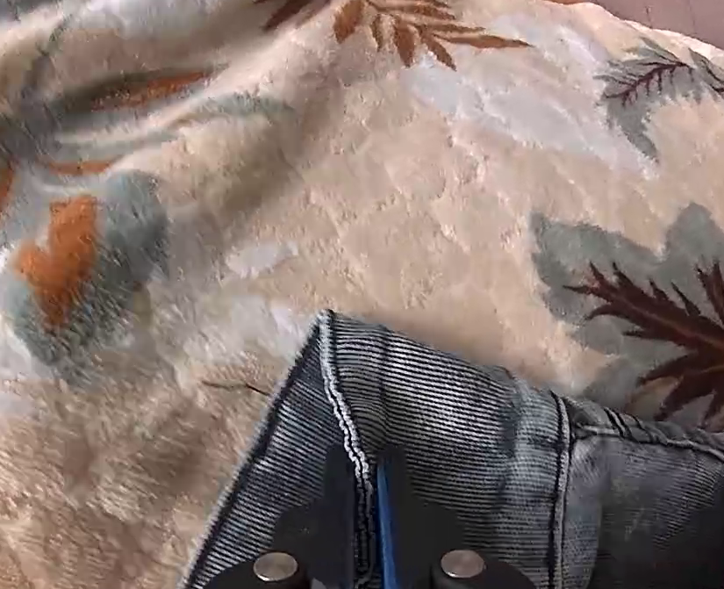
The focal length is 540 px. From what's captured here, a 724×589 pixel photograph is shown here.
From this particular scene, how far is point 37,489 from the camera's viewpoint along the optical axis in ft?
0.313

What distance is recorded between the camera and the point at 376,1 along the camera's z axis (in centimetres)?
22.1

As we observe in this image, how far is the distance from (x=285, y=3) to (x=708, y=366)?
8.50 inches

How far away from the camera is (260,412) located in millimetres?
129

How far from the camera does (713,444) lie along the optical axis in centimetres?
13.2

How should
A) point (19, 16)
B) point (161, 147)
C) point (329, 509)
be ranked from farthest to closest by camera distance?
1. point (19, 16)
2. point (161, 147)
3. point (329, 509)

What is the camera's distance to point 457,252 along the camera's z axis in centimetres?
16.6

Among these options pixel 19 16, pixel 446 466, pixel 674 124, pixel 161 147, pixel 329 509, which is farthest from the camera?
pixel 674 124

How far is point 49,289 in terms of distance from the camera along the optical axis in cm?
11.7

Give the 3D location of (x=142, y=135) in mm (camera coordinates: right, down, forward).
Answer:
(-69, -51, 156)

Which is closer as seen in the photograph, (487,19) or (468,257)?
(468,257)

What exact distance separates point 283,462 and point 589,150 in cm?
17.4

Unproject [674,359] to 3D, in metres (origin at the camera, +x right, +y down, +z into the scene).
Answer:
(0.108, 0.021, 0.163)

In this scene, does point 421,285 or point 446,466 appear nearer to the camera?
point 446,466

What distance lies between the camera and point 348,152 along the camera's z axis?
176mm

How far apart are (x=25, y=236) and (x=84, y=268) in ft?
0.100

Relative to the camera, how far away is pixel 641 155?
0.212m

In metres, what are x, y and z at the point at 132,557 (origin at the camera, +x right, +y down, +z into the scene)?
(-0.051, 0.058, 0.101)

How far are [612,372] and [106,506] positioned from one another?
5.81 inches

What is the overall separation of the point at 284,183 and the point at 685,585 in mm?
162

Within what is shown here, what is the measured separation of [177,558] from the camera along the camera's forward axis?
0.348ft

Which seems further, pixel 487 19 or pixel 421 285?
pixel 487 19

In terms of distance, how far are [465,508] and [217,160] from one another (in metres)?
0.117
